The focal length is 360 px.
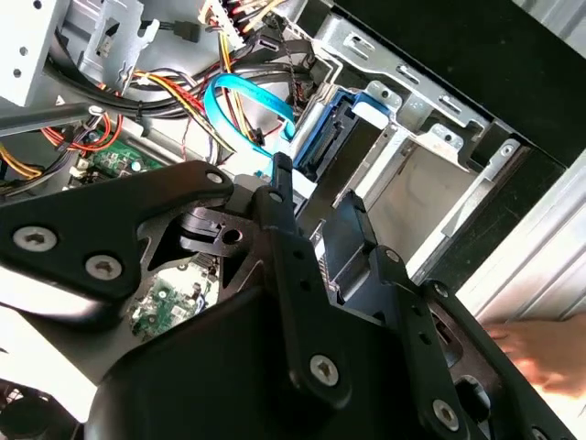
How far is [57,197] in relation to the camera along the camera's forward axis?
0.241ft

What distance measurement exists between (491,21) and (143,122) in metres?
0.273

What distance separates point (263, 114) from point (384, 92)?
17.0 cm

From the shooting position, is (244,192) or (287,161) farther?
(287,161)

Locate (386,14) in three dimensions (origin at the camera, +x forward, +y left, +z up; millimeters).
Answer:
(134, -35, 76)

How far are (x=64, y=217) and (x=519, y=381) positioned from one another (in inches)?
4.47

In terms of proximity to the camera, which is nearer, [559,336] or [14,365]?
[14,365]

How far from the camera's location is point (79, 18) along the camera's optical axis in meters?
0.278

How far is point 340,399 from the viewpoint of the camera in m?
0.061

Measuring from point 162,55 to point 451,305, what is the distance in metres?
0.290

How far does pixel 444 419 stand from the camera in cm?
6.7

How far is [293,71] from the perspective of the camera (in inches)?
9.37

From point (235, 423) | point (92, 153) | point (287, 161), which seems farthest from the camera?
point (92, 153)

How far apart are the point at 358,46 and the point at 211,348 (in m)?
0.127

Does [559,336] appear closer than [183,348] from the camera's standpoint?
No

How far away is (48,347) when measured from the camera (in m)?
0.061

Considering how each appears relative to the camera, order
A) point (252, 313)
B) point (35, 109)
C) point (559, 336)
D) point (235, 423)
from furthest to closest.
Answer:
point (559, 336)
point (35, 109)
point (252, 313)
point (235, 423)

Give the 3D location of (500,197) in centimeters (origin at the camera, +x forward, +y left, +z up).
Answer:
(15.9, -9.2, 0.9)

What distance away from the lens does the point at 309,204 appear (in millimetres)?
183

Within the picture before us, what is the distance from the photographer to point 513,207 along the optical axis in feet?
0.524

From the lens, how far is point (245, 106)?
12.07 inches

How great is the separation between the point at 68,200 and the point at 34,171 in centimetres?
26.4

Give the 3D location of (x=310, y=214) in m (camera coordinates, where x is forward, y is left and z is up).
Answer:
(0.185, -0.010, 0.002)
